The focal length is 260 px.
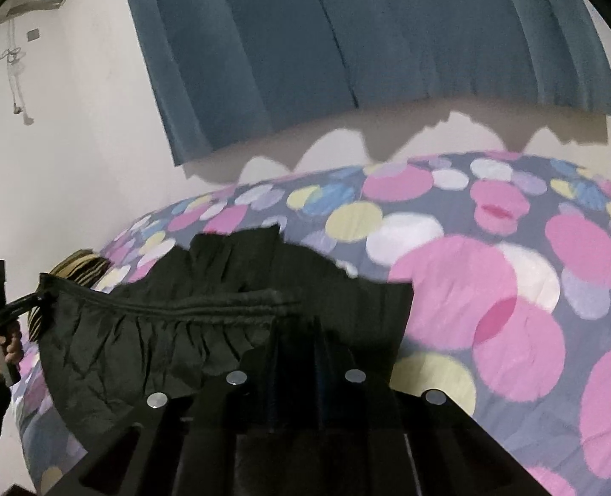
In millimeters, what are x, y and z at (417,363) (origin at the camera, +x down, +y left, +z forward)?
(106, -105, 212)

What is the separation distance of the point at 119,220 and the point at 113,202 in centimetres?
10.4

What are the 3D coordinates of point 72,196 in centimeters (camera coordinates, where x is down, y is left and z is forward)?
(-26.3, 109.2, 86.6)

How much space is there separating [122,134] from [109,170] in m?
0.253

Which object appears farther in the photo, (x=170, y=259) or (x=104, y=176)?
(x=104, y=176)

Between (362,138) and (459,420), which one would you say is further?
(362,138)

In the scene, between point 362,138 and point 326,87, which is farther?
point 362,138

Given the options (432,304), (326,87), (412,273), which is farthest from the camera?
(326,87)

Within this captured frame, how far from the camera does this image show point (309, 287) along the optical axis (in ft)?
0.997

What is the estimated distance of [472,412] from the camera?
15.1 cm

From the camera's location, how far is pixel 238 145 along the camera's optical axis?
801 mm

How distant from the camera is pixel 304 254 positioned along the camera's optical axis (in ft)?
1.213

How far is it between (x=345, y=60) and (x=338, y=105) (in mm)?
125

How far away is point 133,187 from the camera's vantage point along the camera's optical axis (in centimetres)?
105.1

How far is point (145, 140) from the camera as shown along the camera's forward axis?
877 millimetres

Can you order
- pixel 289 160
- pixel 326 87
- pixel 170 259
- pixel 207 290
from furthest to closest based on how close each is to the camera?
pixel 289 160 → pixel 326 87 → pixel 170 259 → pixel 207 290

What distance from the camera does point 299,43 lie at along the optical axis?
50.1 centimetres

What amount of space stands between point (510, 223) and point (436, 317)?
0.705 feet

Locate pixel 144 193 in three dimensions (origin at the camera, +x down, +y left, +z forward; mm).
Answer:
(-265, 749, 1052)

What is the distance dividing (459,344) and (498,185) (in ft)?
1.146

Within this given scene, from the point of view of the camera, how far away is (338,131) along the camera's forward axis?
69.2 cm

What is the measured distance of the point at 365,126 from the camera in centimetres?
65.9

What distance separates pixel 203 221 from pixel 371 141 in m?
0.506
